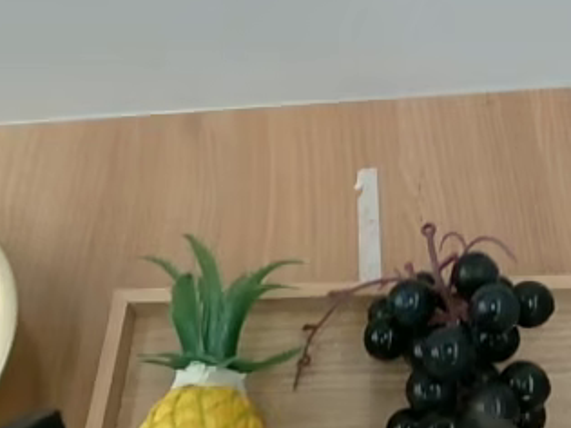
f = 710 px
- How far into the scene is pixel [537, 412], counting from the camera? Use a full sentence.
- Seen from the camera, pixel [537, 412] lies at a depth of 27.9 centimeters.
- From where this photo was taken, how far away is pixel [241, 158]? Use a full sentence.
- The distance from the camera to pixel [241, 158] comes out to 44.2 centimeters.
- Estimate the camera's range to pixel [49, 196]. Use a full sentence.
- Judging by eye, pixel [49, 196] is 44.9 centimeters from the camera.
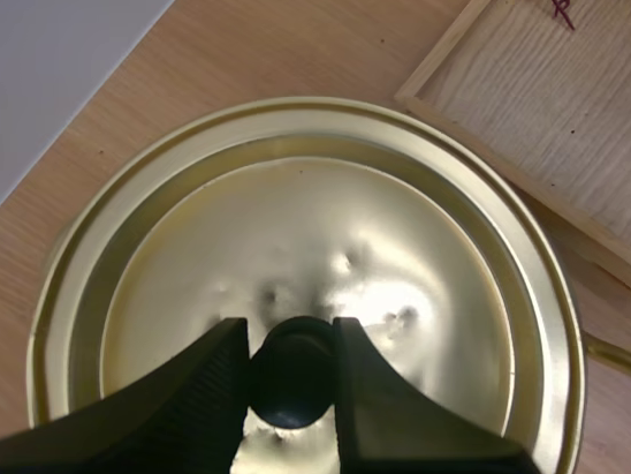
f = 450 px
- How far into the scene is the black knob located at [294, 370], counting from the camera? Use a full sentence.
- Seen from the camera, the black knob located at [294, 370] lies at a depth of 12.0 centimeters.
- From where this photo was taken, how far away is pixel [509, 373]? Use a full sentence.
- The distance from the camera to pixel [509, 373] comes out to 14.4 centimeters.
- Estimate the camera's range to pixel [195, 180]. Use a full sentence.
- Judging by eye, pixel [195, 180] is 15.3 centimeters from the camera.
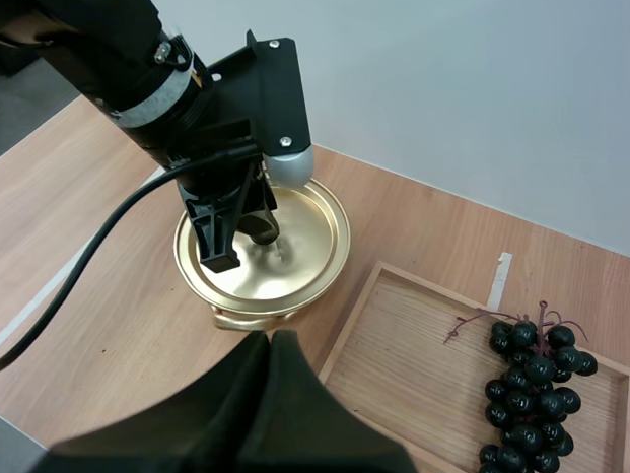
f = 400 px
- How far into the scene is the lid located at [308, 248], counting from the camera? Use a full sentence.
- Seen from the camera, the lid located at [308, 248] lies at a depth of 38.1 centimeters.
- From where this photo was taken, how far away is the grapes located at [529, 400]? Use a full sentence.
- The distance from the camera to the grapes located at [529, 400] comes out to 31.5 centimeters.
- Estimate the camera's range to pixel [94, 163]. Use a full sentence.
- Judging by eye, pixel [94, 163] is 54.5 centimeters from the camera.
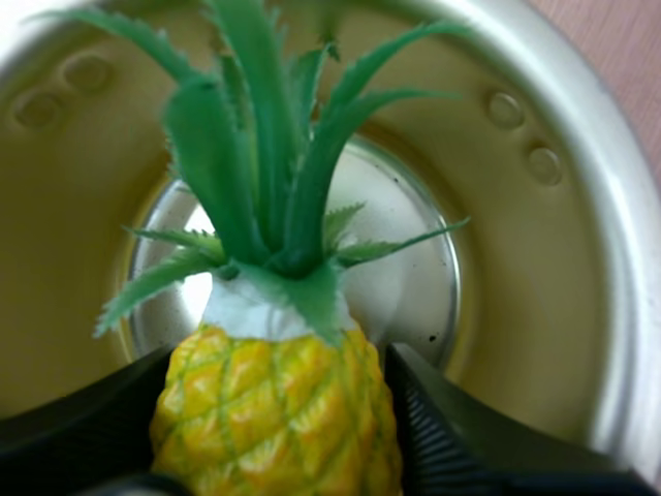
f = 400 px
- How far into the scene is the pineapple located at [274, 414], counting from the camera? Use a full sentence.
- Seen from the camera, the pineapple located at [274, 414] lies at a depth of 7.3 centimeters.
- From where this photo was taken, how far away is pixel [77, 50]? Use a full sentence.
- The distance from the camera to pixel [77, 50] comes out to 8.8 centimeters.
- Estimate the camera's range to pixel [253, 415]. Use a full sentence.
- Judging by eye, pixel [253, 415] is 7.3 centimeters from the camera.
